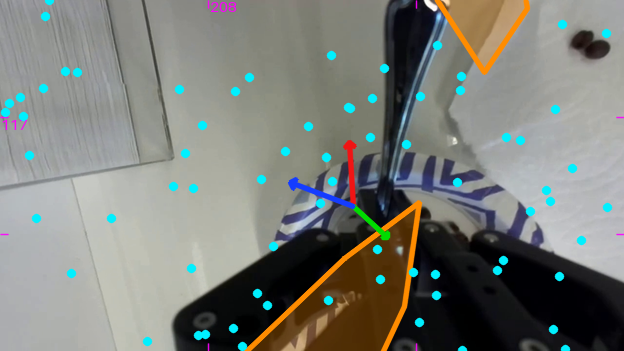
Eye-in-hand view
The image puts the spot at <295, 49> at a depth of 22.0 cm.
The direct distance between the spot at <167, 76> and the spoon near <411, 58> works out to 19.4 cm.
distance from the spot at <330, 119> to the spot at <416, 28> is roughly 10.6 cm
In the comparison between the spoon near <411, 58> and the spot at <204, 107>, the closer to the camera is the spoon near <411, 58>.
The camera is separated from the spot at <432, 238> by 12.2 cm.
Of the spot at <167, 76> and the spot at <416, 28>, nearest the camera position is the spot at <416, 28>.
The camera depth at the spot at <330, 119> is 22.0 cm.
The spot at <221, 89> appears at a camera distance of 24.3 cm.
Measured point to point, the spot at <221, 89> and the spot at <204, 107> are 1.8 cm apart.
